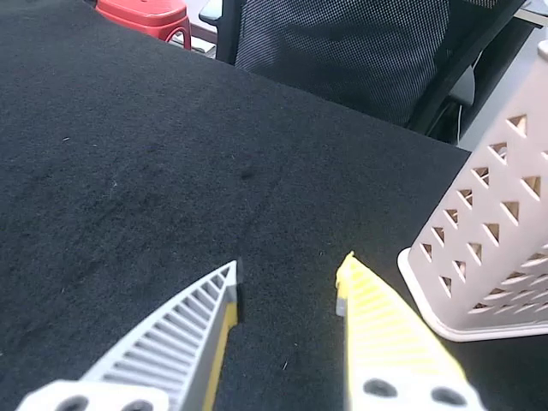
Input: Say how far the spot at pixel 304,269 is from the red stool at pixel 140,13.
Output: 146.5 centimeters
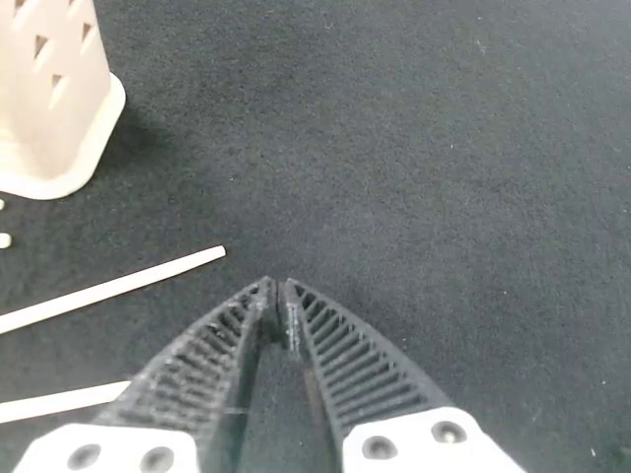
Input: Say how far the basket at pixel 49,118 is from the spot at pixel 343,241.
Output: 12.3 centimeters
